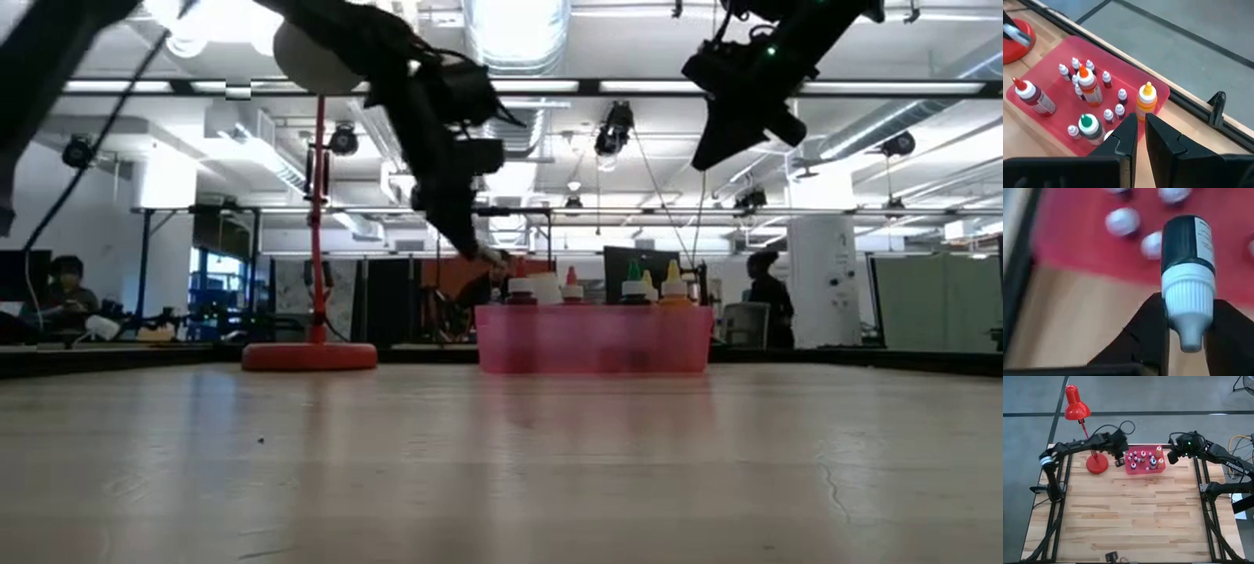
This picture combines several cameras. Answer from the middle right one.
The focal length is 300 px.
Question: Give me the longest visible dimension of the small dark bottle at (1186, 263). Give it in cm.
Answer: 4.5 centimeters or so.

Question: I'm about to grab the small dark bottle at (1186, 263). How wide is it (cm)?
Answer: Roughly 1.7 centimeters.

Question: How far back from the lens is the small dark bottle at (1186, 263) (cm)?
Answer: It's roughly 9.3 centimeters from the lens.

